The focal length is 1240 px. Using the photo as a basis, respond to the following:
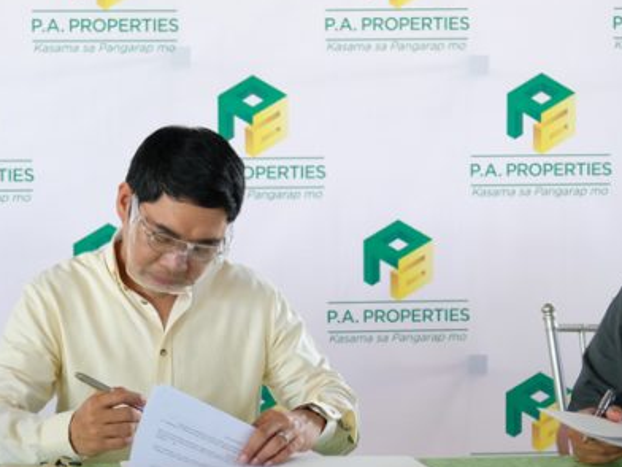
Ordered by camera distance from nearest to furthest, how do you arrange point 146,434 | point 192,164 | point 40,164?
1. point 146,434
2. point 192,164
3. point 40,164

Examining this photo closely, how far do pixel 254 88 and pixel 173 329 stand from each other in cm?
131

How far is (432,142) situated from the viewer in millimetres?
3753

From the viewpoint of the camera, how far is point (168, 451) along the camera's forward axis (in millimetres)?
1749

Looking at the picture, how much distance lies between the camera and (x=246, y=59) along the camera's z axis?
363cm

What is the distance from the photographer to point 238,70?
3.63 meters

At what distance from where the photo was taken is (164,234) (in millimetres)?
2258

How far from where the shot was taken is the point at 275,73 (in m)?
3.66

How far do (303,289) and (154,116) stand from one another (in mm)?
673

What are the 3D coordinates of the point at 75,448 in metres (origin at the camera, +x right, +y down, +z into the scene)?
(-0.39, 0.35, 2.00)

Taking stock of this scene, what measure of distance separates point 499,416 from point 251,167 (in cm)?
106

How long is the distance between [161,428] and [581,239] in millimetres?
2347

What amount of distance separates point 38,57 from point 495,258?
1480 mm

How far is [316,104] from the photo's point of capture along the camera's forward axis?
3676 millimetres

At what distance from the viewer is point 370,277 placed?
371 centimetres

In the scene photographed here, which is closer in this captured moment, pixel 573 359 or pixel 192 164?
pixel 192 164

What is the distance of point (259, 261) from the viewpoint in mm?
3651

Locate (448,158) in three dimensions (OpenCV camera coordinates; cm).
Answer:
(40, -22, 377)

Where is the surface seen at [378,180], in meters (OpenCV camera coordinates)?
(0.20, -0.16, 3.72)

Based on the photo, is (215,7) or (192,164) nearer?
(192,164)

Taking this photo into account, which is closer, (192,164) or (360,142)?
(192,164)

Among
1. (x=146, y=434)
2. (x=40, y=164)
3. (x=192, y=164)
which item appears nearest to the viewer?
(x=146, y=434)

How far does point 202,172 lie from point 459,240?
168 cm
